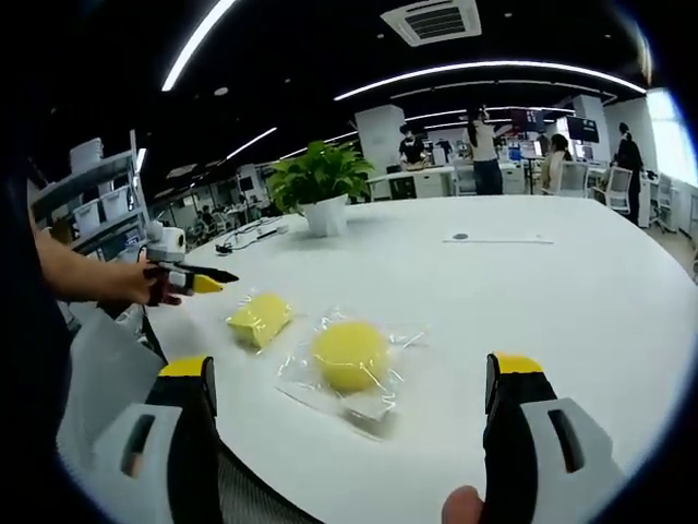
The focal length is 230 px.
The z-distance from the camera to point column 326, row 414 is 19 cm.
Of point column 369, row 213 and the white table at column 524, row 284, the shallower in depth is the white table at column 524, row 284.
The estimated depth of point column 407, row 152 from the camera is 372 cm.
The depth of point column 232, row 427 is 18 cm.
